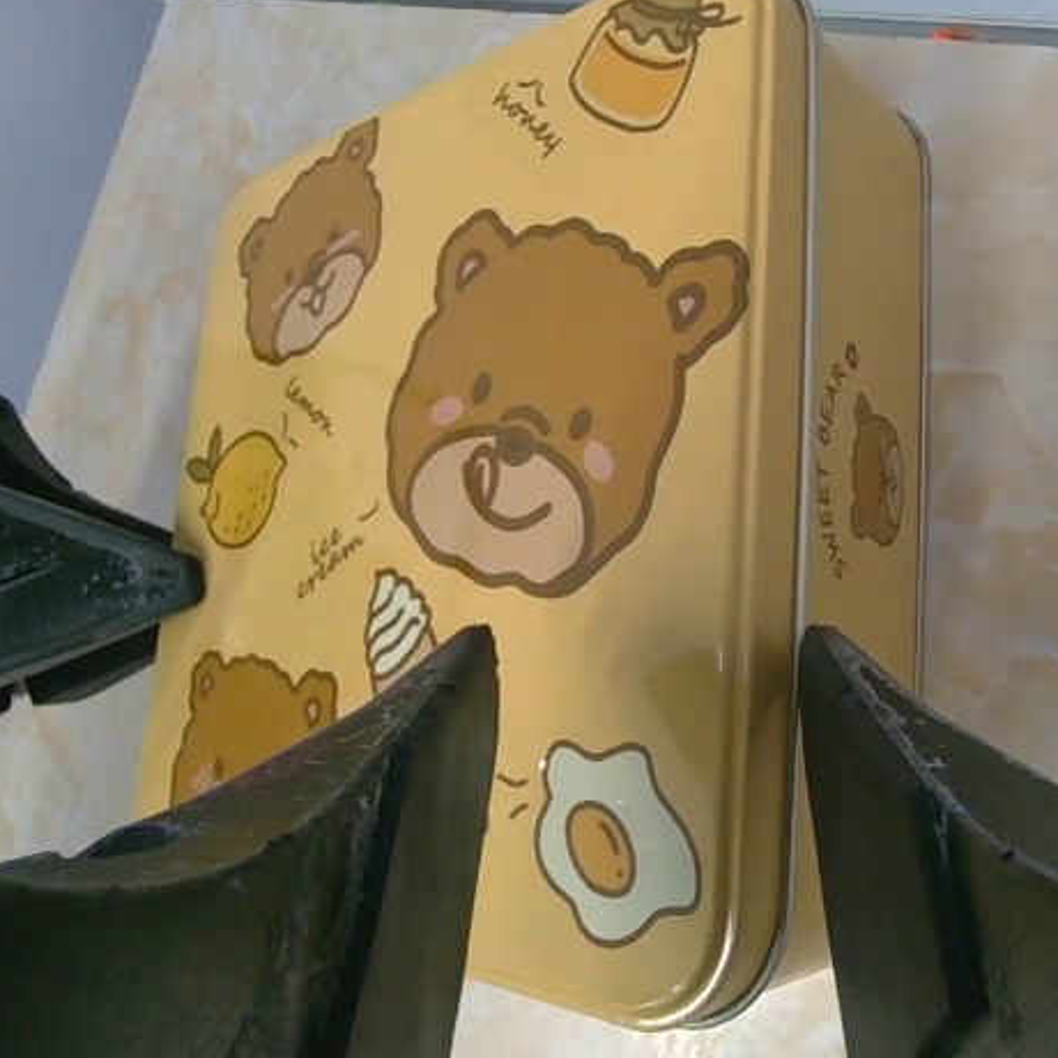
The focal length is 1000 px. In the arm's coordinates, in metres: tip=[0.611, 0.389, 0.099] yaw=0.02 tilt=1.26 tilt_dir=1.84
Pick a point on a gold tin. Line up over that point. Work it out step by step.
Gold tin: at (557, 419)
Spot straight below the gripper: (671, 654)
Error right in the image ≈ -0.023 m
Error up in the image ≈ 0.044 m
Image right, in the arm's axes = (cos(yaw), sin(yaw)) = (cos(0.02), sin(0.02)) = (1.000, 0.020)
Image up, in the arm's axes = (-sin(yaw), cos(yaw)) = (-0.020, 1.000)
Move = error right · image right + error up · image up = -0.023 · (1.000, 0.020) + 0.044 · (-0.020, 1.000) = (-0.024, 0.044) m
Goal = tip + move = (0.611, 0.389) + (-0.024, 0.044) = (0.587, 0.433) m
Length of the move = √((-0.024)² + 0.044²) = 0.050 m
Lined up already (within 0.02 m)? 0.050 ≥ 0.02, so no
